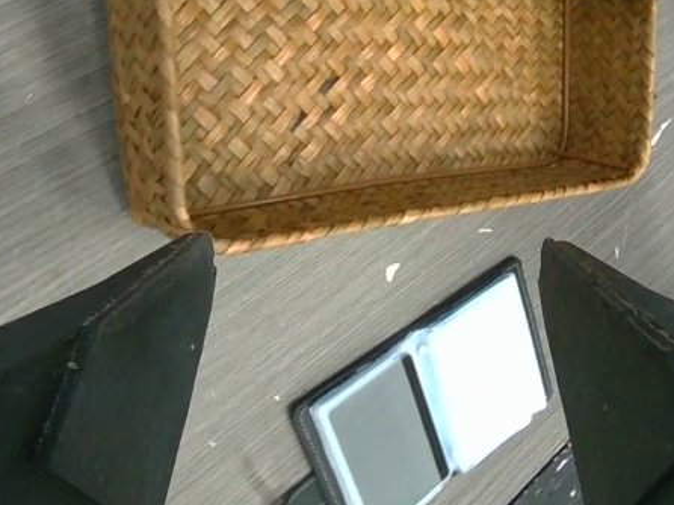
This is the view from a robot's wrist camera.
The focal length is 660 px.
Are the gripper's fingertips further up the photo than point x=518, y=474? yes
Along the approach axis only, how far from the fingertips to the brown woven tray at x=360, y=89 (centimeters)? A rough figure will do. 15
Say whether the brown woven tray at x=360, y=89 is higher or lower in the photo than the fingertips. higher
